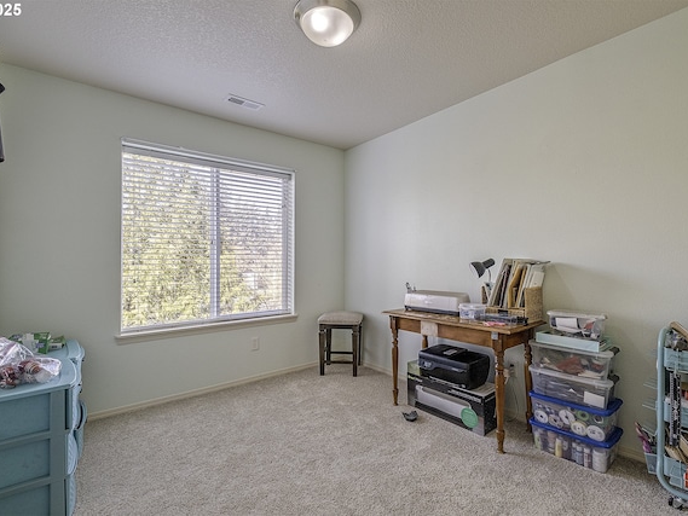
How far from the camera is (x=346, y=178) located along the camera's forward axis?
158 inches

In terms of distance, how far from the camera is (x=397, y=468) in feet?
6.20

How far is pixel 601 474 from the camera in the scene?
1.77 m

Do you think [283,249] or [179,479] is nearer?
[179,479]

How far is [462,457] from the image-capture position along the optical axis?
1.98 metres

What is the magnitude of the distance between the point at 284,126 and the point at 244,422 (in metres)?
2.62

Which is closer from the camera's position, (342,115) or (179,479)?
(179,479)

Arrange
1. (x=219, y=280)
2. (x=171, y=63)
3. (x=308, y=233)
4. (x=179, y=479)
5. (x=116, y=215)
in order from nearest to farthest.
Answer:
(x=179, y=479)
(x=171, y=63)
(x=116, y=215)
(x=219, y=280)
(x=308, y=233)

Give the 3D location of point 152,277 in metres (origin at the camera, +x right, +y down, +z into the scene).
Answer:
(-1.58, 0.16, 2.84)

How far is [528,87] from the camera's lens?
2362mm

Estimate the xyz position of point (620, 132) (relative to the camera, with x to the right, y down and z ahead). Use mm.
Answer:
(1653, -751, 1958)

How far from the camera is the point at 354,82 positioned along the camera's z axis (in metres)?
2.47

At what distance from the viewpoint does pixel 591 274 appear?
2076 mm

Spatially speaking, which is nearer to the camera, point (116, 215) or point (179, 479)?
point (179, 479)

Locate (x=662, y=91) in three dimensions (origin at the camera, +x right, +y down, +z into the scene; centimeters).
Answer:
(176, -92, 181)

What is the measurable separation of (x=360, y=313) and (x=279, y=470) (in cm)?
203

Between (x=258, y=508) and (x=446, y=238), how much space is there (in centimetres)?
230

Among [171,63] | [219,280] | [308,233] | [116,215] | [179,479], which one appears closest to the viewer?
[179,479]

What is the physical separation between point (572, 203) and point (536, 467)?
5.32ft

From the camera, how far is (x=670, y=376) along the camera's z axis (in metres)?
1.56

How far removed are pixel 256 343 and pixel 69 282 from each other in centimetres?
156

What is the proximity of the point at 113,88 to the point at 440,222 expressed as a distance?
281 cm

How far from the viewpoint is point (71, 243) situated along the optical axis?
2504 mm
